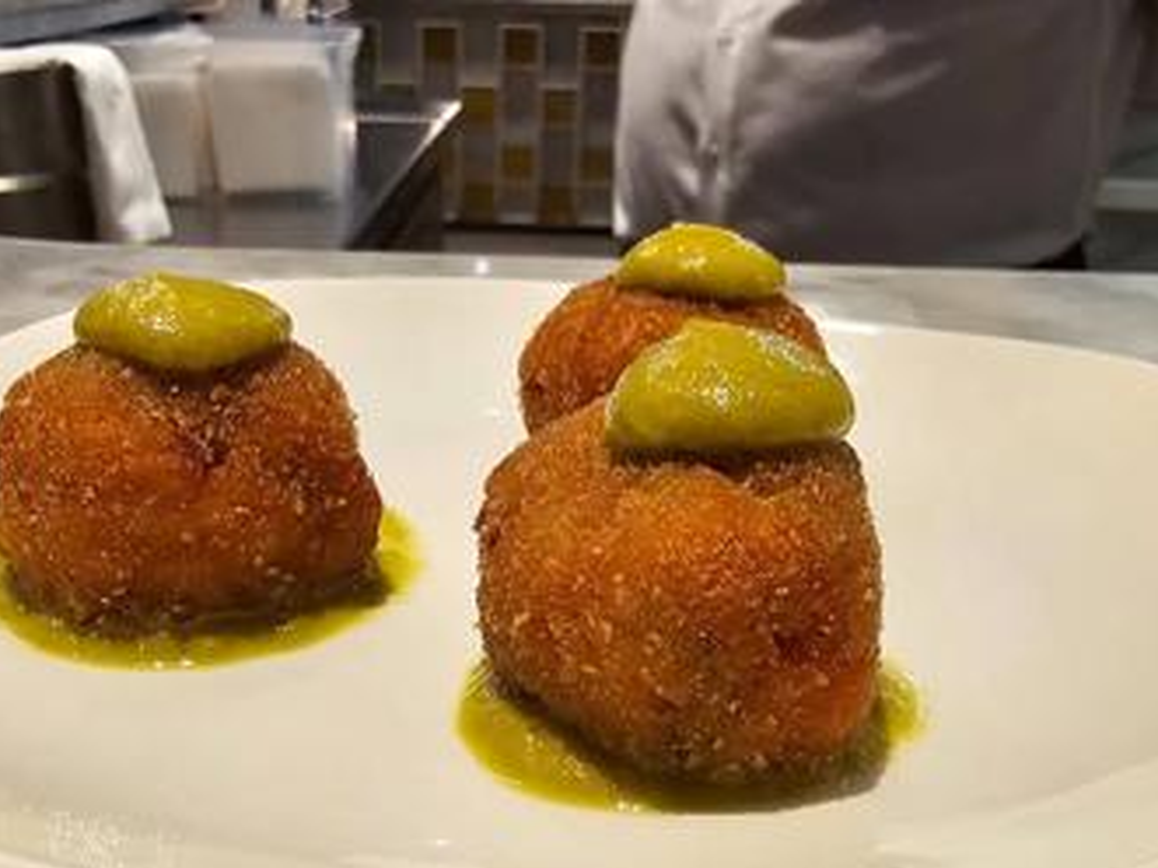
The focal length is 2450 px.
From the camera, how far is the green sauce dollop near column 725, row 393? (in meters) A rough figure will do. 0.31
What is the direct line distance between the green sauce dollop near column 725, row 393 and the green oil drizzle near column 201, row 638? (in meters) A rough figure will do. 0.08
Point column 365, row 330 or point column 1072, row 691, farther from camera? point column 365, row 330
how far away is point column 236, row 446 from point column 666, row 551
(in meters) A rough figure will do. 0.07
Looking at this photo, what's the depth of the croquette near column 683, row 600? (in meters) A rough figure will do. 0.30
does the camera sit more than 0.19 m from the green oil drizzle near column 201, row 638 Yep
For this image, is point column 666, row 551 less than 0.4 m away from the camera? Yep
